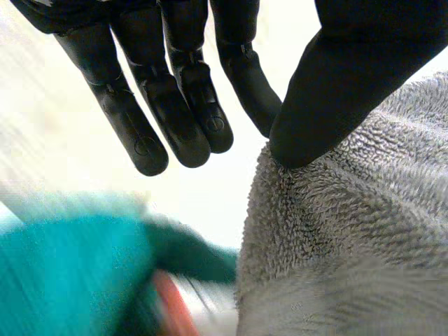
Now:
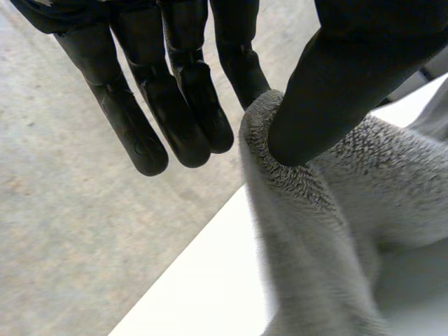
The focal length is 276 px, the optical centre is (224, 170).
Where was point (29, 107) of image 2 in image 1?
out of view
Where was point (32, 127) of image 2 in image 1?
out of view
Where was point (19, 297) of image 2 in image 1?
[61, 144]
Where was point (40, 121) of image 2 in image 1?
out of view
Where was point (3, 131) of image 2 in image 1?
out of view
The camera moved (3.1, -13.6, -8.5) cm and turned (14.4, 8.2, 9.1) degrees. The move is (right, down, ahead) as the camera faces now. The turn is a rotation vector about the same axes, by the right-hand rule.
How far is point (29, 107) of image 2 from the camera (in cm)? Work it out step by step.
Match in image 1: out of view, so can't triangulate
Estimated depth ≈ 62.8 cm
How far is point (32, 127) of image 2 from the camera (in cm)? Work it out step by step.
Match in image 1: out of view, so can't triangulate
Estimated depth ≈ 62.9 cm
